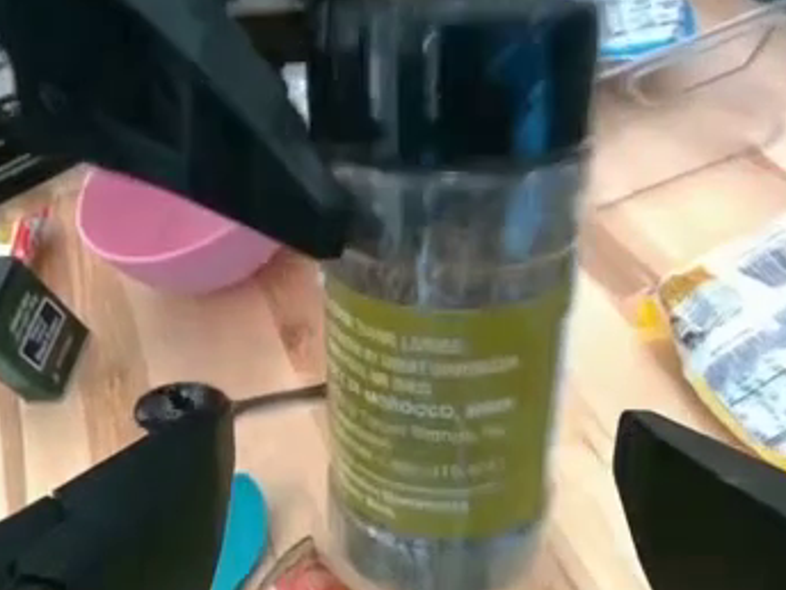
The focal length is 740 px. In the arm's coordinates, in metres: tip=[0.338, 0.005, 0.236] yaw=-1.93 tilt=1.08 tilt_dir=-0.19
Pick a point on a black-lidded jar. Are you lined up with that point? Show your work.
Black-lidded jar: pixel (446, 72)
Going straight down, the gripper lands at: (454, 489)
Error right in the picture ≈ 0.013 m
Error up in the picture ≈ 0.028 m
Picture right, in the arm's axes = (cos(yaw), sin(yaw)) = (cos(-1.93), sin(-1.93)) = (-0.352, -0.936)
Picture up, in the arm's axes = (-sin(yaw), cos(yaw)) = (0.936, -0.352)
Move = error right × picture right + error up × picture up = 0.013 × (-0.352, -0.936) + 0.028 × (0.936, -0.352) = (0.022, -0.022) m
Target = tip + move = (0.338, 0.005) + (0.022, -0.022) = (0.360, -0.017) m
Distance to move = √(0.022² + (-0.022)²) = 0.031 m
Lined up (within 0.02 m)? 0.031 ≥ 0.02, so no
